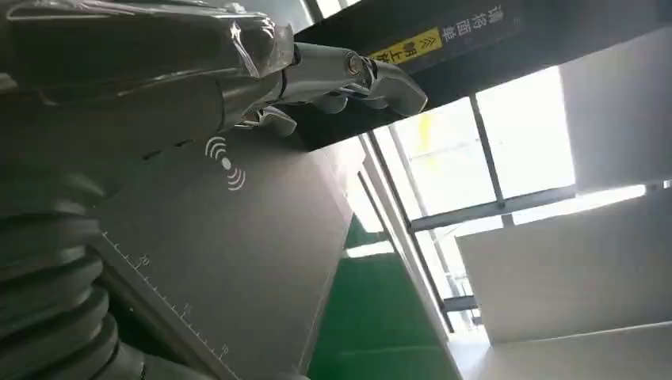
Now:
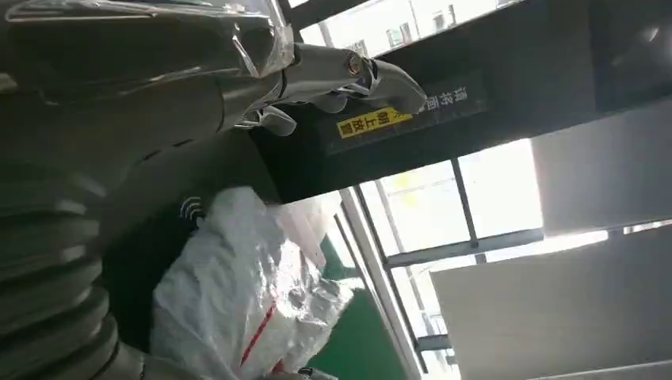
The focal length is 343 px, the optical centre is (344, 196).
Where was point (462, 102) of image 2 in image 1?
[497, 23]
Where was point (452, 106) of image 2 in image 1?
[485, 29]
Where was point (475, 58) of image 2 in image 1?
out of view
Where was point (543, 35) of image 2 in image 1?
out of view
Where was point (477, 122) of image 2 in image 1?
[513, 46]
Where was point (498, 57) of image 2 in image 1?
out of view
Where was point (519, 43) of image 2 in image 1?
out of view
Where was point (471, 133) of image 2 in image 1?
[507, 59]
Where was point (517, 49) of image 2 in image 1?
out of view
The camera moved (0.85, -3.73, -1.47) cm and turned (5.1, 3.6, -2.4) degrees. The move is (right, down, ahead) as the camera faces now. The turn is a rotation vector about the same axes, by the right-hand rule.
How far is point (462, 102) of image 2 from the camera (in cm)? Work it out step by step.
Same point in image 1: (497, 23)
Lens distortion: small
Corrected for the turn = (497, 23) rotated by (-5.1, -3.6, 2.4) degrees = (473, 69)
Disparity in y = 69 - 102 = -33 px
Pixels from centre = 69 - 196 = -127 px
Depth = (focal length * move down - pixels from centre * move ahead) / disparity = (343 * (-3.73) - (-127) * (-1.47)) / (-33) = (-1279.39 - 186.69) / (-33) = -1466.08 / (-33) = 44.4 cm
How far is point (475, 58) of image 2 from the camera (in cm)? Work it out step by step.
Same point in image 1: out of view, so can't triangulate
Estimated depth ≈ 41.4 cm
